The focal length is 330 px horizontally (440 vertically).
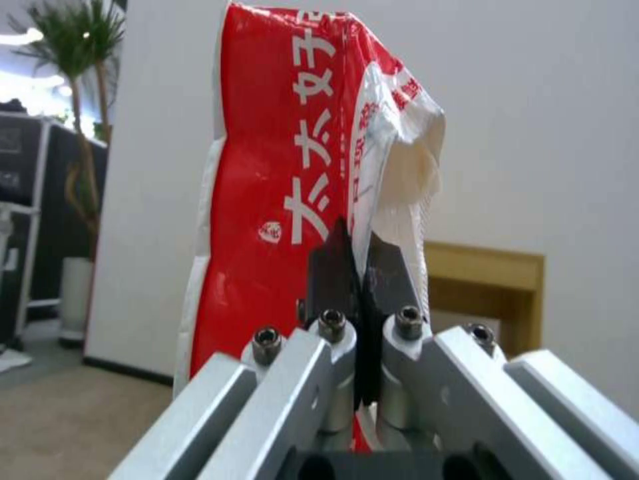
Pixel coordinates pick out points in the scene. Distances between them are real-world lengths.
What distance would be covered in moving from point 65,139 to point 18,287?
1.203 meters

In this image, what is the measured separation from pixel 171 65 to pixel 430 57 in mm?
1604

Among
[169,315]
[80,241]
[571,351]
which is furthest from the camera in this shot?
[80,241]

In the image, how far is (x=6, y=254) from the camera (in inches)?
81.51

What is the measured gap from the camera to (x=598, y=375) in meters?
1.550

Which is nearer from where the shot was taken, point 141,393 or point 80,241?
point 141,393

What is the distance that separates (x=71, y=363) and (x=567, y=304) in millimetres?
2896

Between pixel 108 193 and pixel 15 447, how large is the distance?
1.202 metres

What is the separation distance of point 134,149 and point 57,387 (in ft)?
3.698

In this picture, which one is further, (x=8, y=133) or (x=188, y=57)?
(x=8, y=133)

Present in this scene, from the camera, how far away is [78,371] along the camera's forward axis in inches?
77.75

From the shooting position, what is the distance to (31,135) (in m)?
2.702

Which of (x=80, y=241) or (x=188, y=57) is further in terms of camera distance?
(x=80, y=241)

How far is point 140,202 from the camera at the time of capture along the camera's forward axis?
2074 millimetres

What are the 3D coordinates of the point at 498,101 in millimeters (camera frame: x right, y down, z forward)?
(938, -550, 1701)

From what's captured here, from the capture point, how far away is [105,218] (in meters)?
2.110

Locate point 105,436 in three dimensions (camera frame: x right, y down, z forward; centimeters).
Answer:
(-94.1, 64.4, 139.8)

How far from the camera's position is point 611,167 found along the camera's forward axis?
1576 millimetres

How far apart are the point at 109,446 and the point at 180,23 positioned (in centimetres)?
185.1

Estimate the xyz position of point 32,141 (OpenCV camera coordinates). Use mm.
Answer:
(-2429, -618, 2699)

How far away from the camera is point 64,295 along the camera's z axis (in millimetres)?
2372

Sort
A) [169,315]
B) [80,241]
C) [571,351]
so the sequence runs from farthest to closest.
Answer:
[80,241]
[169,315]
[571,351]

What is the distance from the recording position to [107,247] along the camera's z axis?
6.911 feet
